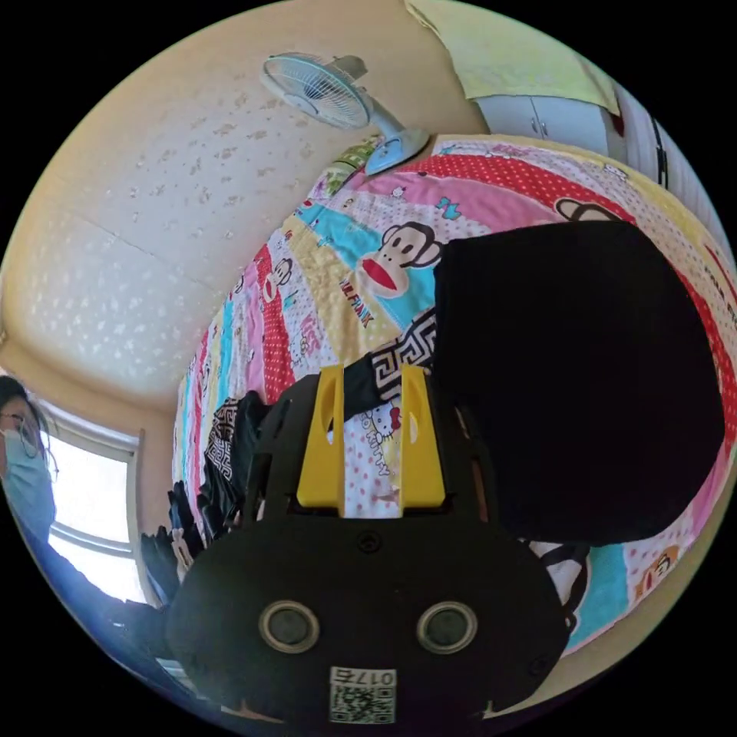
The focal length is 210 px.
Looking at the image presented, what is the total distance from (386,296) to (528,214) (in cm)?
22.9

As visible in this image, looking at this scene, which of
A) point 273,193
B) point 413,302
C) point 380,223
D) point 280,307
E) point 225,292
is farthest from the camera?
point 225,292

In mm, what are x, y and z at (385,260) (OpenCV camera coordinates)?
(26, -181, 310)

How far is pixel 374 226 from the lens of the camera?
14.44 inches

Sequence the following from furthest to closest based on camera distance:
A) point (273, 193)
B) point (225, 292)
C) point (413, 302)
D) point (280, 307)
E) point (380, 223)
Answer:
point (225, 292) > point (273, 193) > point (280, 307) > point (380, 223) > point (413, 302)

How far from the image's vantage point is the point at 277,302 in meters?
0.492

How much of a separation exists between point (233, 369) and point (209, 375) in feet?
0.927

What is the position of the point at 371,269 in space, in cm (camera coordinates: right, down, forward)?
(0.3, -17.0, 32.1)

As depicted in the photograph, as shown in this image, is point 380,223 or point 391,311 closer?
point 391,311

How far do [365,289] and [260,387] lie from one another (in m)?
0.288

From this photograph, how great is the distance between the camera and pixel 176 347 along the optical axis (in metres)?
1.035

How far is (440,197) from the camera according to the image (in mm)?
280

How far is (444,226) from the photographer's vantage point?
10.14 inches

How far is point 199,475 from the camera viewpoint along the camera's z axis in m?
0.552

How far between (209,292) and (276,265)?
2.235ft

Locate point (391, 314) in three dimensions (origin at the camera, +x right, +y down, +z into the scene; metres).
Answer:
(0.029, -0.079, 0.270)

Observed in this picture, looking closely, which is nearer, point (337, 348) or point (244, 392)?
point (337, 348)

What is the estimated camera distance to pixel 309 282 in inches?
16.81

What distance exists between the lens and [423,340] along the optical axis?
209mm

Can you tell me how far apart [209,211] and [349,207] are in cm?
78.2

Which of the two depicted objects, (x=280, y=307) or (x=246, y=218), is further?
(x=246, y=218)

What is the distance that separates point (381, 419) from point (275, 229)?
43.38 inches

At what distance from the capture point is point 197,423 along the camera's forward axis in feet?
2.238
